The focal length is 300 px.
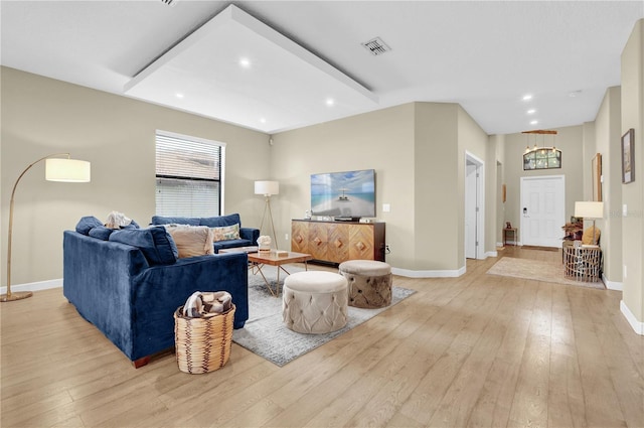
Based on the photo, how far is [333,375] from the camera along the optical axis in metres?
1.96

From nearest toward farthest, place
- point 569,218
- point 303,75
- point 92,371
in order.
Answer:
point 92,371 < point 303,75 < point 569,218

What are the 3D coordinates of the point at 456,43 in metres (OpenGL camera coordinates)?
(1.35, 1.70, -3.00)

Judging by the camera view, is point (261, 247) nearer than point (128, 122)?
Yes

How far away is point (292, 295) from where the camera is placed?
261 cm

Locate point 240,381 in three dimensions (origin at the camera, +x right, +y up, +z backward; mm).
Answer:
(-508, -1048, -1879)

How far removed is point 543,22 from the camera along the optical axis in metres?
2.65

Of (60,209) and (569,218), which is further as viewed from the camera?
(569,218)

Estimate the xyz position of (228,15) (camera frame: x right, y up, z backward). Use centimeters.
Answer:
(-76, 161, -244)

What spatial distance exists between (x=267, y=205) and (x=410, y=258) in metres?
3.43

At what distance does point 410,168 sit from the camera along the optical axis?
15.7ft

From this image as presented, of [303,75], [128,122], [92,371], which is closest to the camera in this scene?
[92,371]

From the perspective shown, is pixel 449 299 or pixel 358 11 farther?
pixel 449 299

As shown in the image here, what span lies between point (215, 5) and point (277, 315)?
9.28 feet

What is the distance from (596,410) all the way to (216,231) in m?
4.85

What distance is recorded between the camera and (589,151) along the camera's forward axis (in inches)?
215

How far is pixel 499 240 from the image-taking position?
320 inches

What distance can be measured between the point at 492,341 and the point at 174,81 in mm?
4326

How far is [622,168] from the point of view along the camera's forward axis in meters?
3.15

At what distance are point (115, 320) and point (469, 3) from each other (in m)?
3.66

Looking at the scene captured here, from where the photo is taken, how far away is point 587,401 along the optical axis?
1.71 metres

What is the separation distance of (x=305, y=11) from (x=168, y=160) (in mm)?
3757

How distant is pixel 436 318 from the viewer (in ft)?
9.73
